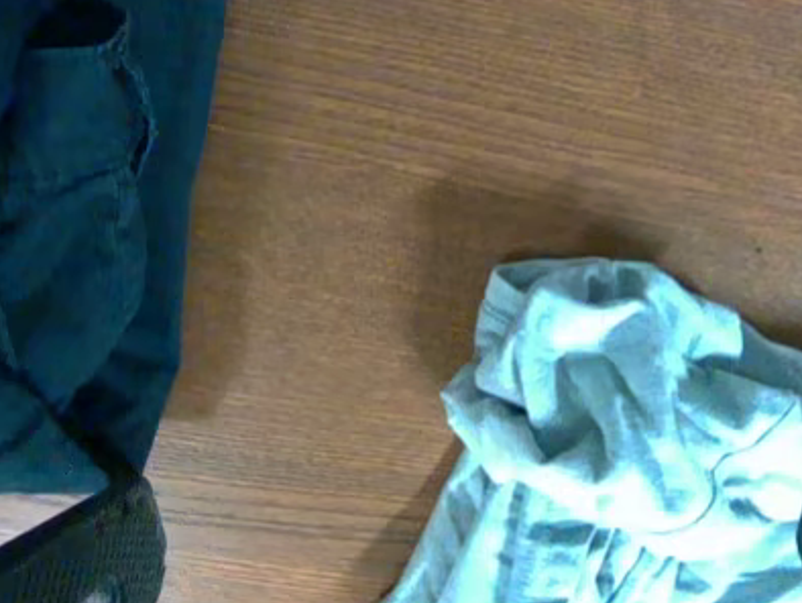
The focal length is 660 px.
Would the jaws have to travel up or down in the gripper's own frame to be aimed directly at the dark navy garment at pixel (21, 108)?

up

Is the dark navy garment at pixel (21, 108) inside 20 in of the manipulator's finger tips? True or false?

true

